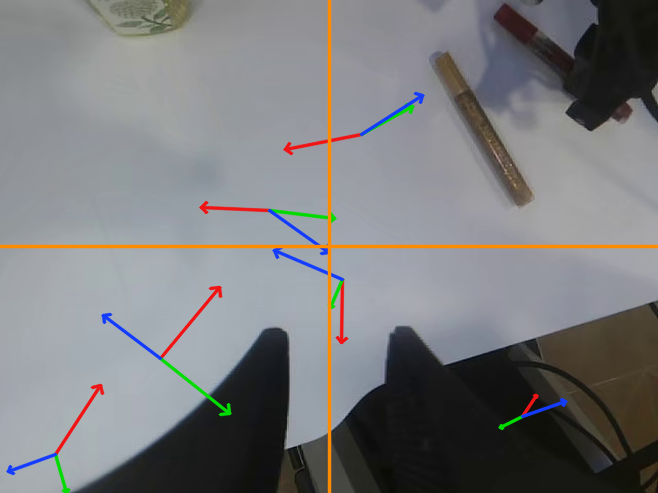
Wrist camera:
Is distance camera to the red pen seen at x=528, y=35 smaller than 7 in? no
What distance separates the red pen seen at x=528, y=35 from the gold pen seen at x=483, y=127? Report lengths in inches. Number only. 3.1
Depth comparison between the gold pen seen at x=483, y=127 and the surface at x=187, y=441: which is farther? gold pen seen at x=483, y=127
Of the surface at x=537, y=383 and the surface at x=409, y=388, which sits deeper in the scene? surface at x=537, y=383
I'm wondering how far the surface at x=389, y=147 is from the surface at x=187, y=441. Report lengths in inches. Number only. 12.9
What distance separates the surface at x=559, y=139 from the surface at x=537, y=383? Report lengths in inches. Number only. 15.5
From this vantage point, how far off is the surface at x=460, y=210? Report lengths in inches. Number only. 15.3
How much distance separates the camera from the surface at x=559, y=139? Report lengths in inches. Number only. 15.6
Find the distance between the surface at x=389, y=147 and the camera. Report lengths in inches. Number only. 15.0
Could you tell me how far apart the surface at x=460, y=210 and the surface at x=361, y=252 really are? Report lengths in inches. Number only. 3.3
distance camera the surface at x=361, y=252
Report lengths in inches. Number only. 14.9
